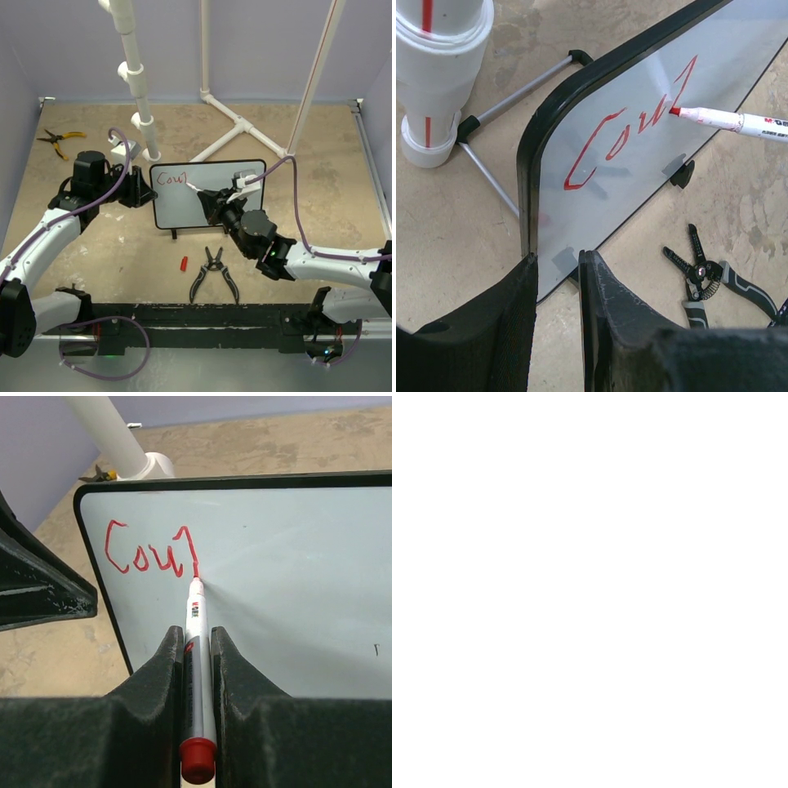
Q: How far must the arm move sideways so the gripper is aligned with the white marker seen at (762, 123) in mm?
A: 90 mm right.
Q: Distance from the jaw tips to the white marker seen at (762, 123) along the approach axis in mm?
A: 51 mm.
